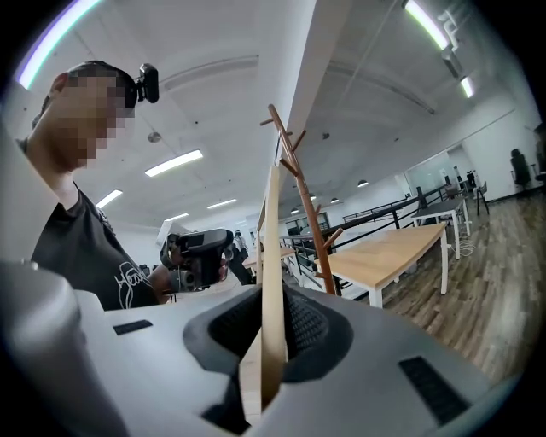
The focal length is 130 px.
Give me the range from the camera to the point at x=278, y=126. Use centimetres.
49.6 cm
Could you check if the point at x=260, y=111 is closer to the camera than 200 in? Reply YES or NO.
YES
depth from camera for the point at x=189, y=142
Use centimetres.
237.3 cm
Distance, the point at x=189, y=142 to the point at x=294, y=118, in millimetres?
2571 mm
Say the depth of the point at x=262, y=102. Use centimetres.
197.1 cm
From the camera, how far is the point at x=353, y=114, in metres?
2.309 m
